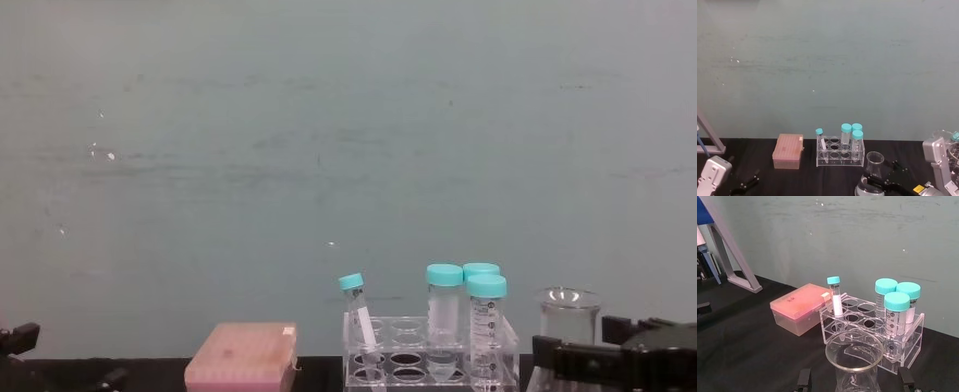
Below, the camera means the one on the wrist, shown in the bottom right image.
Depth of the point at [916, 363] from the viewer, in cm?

Its depth is about 33.4 cm.

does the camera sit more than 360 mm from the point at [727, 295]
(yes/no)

yes

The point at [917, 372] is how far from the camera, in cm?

It's roughly 32.0 cm from the lens.

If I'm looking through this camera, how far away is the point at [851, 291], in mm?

Roughly 890 mm from the viewpoint.

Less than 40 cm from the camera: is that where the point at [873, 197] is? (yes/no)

no

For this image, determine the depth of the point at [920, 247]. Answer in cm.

Its depth is about 62.4 cm.

